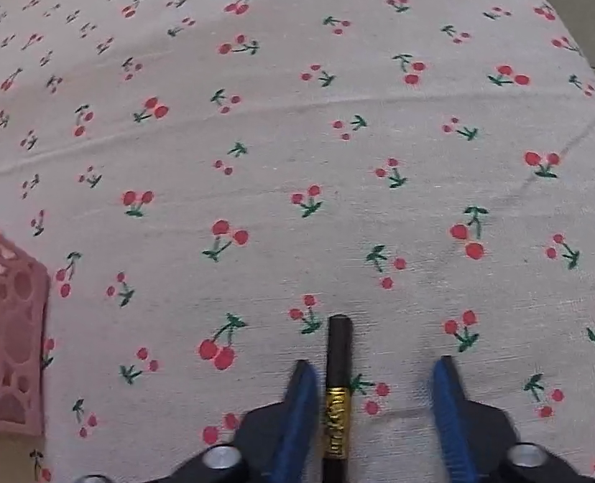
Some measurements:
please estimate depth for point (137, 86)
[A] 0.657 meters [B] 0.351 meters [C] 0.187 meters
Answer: C
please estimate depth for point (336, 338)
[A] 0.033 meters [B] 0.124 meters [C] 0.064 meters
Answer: B
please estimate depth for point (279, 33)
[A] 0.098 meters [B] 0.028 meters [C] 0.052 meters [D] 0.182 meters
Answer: D
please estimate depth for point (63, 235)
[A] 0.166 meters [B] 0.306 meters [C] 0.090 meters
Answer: A
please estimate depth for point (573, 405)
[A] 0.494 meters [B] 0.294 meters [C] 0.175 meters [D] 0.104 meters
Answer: D
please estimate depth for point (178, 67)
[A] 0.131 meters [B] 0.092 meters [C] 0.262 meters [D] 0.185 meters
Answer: D
